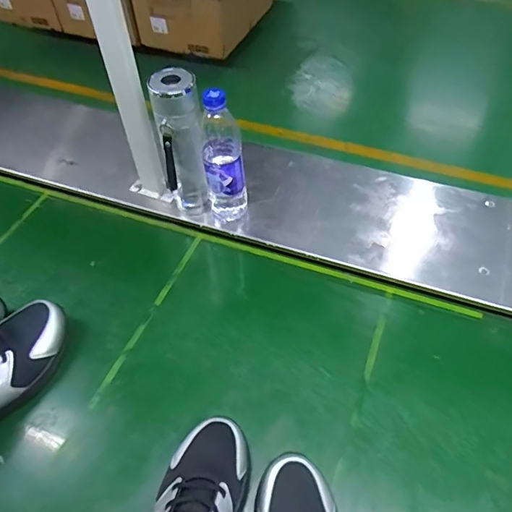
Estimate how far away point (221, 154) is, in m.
0.676
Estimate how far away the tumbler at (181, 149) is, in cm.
71.2
